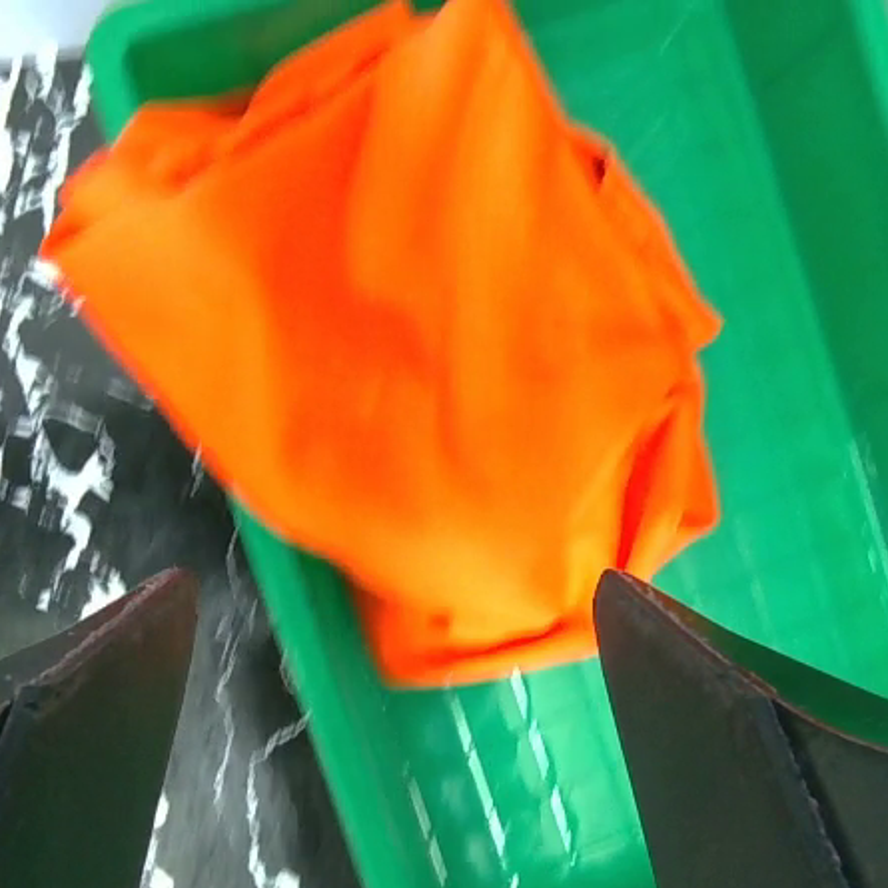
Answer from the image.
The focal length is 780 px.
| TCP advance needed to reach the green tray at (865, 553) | 9.9 centimeters |
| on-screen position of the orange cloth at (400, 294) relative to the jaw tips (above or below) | above |
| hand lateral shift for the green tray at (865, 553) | 19.0 centimeters right |
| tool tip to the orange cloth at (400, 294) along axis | 10.9 centimeters |
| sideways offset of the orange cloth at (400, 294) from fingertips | 0.2 centimeters right |
